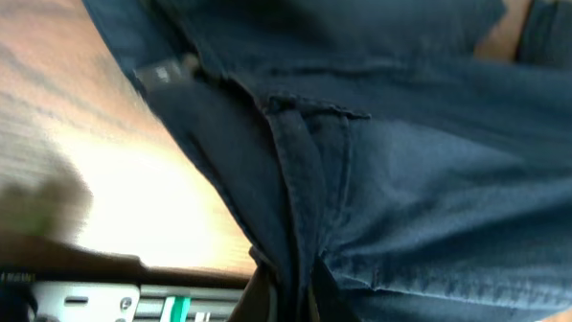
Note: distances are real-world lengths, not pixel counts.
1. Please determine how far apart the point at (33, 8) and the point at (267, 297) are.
The distance from the point at (33, 8) to the point at (267, 297) is 267 mm.
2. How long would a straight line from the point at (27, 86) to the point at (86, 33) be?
A straight line from the point at (27, 86) to the point at (86, 33) would be 57 mm long.
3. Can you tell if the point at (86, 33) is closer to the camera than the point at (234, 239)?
Yep
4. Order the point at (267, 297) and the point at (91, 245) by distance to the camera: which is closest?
From the camera's viewpoint, the closer of the point at (267, 297) and the point at (91, 245) is the point at (267, 297).
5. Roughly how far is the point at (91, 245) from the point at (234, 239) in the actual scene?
From the point at (91, 245) to the point at (234, 239) it is 126 mm.
